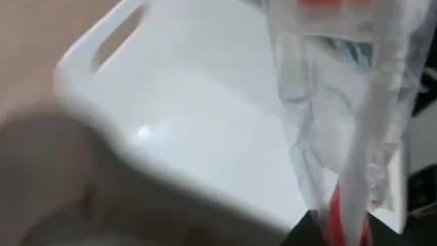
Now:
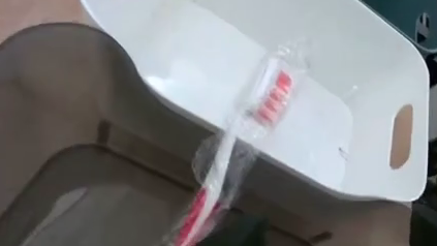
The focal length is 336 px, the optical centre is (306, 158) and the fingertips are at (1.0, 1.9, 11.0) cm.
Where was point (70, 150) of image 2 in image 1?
[55, 213]
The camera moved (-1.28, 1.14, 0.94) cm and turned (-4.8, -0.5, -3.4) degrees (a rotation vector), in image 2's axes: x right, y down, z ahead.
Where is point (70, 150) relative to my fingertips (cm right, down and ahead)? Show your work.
Match in image 1: (55, 213)
Lens distortion: small
Corrected for the turn = (55, 213) rotated by (4.8, 0.5, 3.4) degrees = (60, 170)
Parallax in y = 170 - 150 = 20 px
Pixels from centre = 170 - 158 = 12 px
Depth = (focal length * move down - pixels from centre * move ahead) / parallax = (336 * 1.14 - 12 * 0.94) / 20 = (383.04 - 11.28) / 20 = 371.76 / 20 = 18.6 cm
Right of the camera = (x - centre x) * depth / focal length = (70 - 306) * 18.6 / 336 = -13.1 cm
Down from the camera = (y - centre y) * depth / focal length = (150 - 158) * 18.6 / 336 = -0.4 cm
Offset = (right, down, depth) - fingertips = (-13.1, -0.4, 18.6) - (1.0, 1.9, 11.0) = (-14.1, -2.3, 7.6) cm
Between the fingers? no
